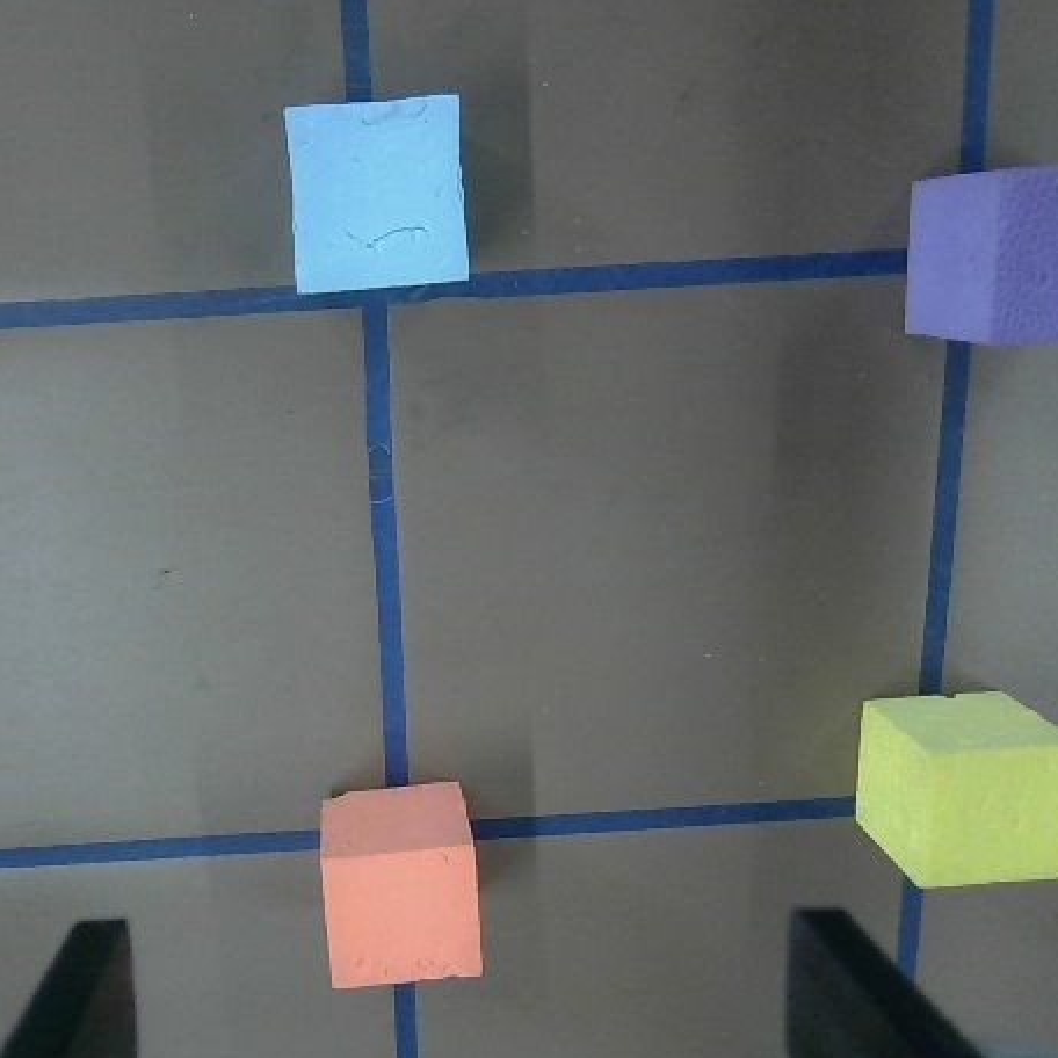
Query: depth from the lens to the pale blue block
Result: about 36.0 centimetres
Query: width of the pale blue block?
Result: about 5.6 centimetres
